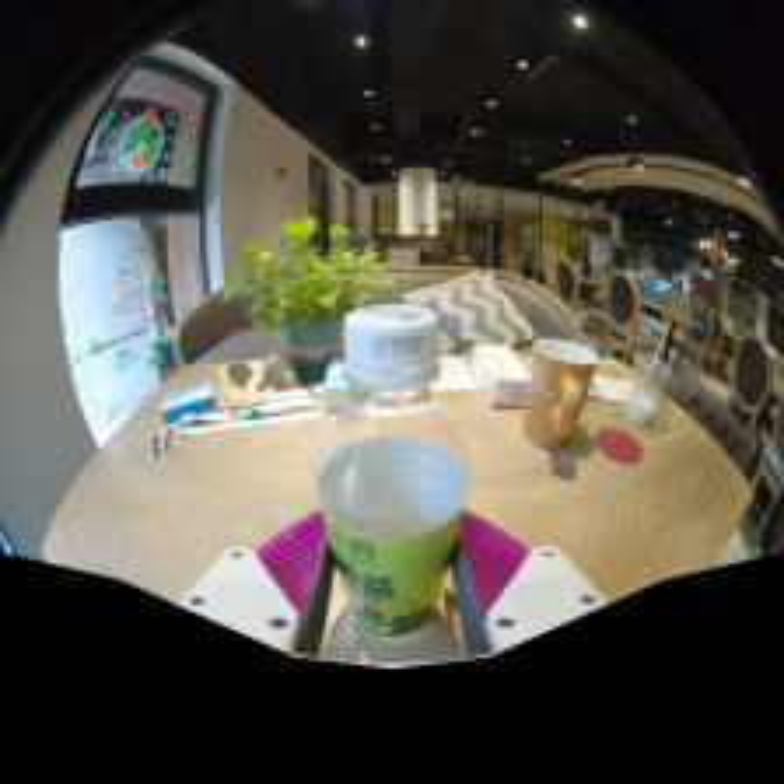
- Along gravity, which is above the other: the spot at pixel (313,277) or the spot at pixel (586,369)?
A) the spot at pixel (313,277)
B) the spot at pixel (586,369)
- A
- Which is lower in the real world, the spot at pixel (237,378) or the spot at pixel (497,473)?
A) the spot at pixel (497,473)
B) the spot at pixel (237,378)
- A
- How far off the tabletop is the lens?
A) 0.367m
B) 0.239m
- B
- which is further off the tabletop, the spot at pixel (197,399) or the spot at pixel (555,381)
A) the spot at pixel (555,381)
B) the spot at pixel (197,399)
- A
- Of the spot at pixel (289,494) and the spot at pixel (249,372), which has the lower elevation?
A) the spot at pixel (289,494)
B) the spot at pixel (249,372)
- A
